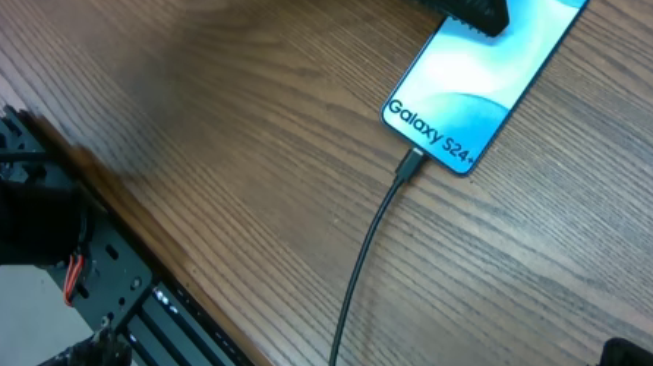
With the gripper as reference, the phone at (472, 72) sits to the right.
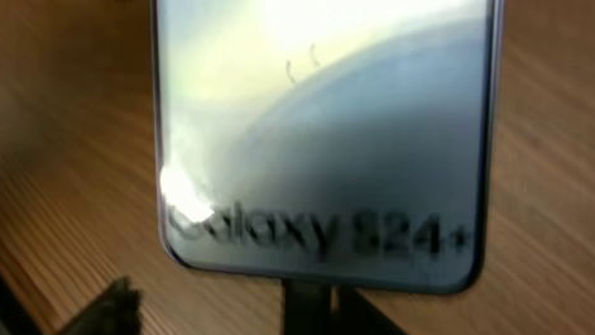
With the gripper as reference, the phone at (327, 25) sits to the right.
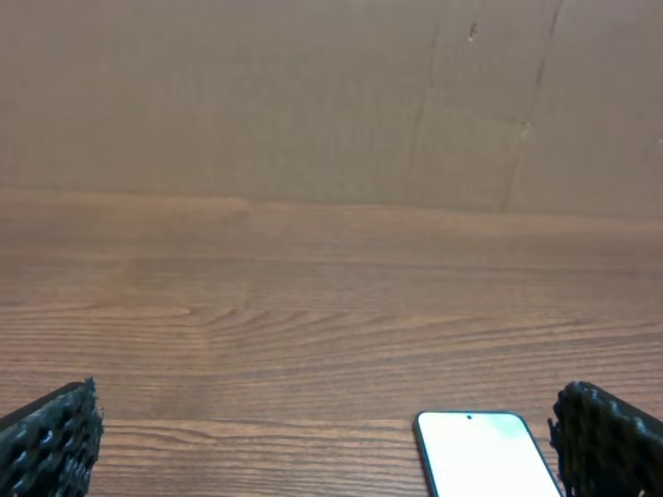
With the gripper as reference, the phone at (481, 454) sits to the right.
